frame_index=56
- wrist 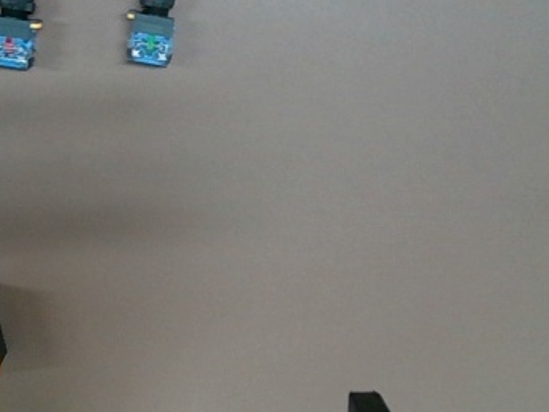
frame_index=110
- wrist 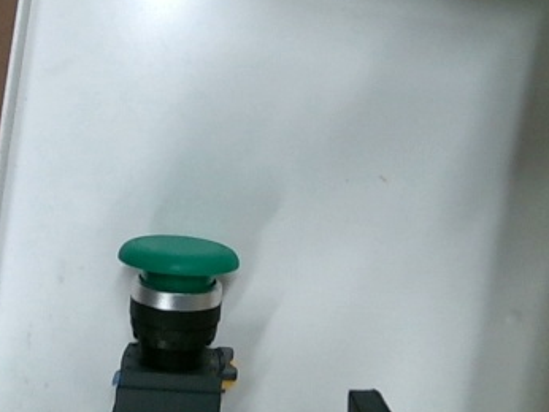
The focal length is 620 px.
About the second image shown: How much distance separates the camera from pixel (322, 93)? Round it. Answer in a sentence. It's roughly 9 in from the lens.
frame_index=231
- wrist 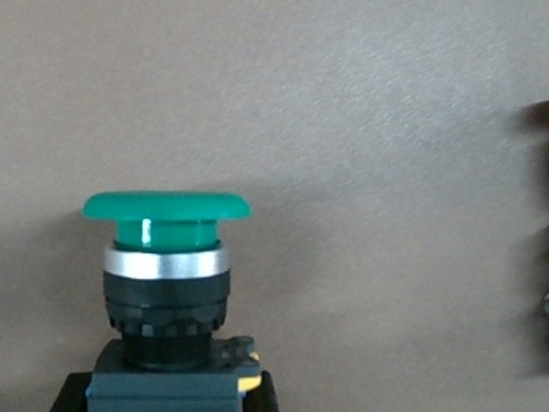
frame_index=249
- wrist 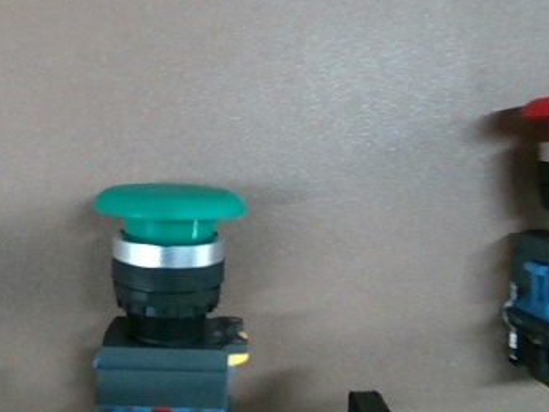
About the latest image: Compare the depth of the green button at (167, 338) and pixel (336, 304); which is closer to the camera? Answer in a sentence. That would be the green button at (167, 338).
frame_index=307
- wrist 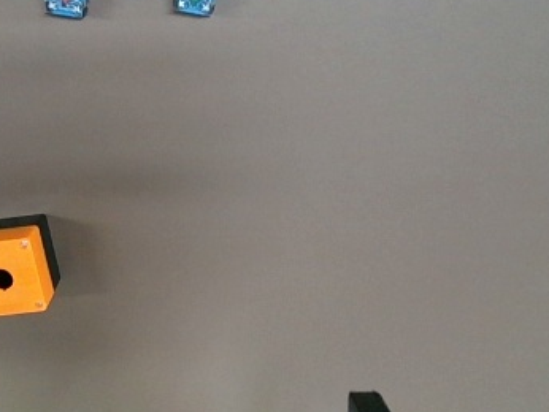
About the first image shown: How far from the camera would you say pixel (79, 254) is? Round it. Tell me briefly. 22 in or so.
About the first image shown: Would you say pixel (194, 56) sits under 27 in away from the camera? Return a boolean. true
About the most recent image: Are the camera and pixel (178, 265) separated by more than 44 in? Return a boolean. false
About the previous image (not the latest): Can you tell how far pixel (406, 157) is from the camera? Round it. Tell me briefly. Roughly 7 in.
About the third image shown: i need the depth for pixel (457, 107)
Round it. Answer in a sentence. Pixel (457, 107) sits about 7 in away.
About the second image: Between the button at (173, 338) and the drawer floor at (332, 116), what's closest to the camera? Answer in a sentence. The button is in front.
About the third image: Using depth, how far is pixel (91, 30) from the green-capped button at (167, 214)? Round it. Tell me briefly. Best guess: 3 in.
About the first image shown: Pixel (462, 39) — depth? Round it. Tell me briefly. Looks like 21 in.
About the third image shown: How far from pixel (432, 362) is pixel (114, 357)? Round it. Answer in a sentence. It comes to 4 in.
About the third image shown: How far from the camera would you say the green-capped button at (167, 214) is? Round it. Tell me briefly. Depth: 5 in.
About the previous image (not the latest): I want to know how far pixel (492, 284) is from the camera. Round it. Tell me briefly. Somewhere near 7 in.
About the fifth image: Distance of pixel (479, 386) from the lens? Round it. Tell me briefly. Somewhere near 29 in.
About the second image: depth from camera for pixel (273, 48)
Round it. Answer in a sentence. I'd estimate 8 in.
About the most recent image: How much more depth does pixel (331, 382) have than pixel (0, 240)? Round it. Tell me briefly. 6 in, approximately.
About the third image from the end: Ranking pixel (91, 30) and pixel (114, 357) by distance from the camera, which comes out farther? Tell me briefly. Farther: pixel (91, 30)
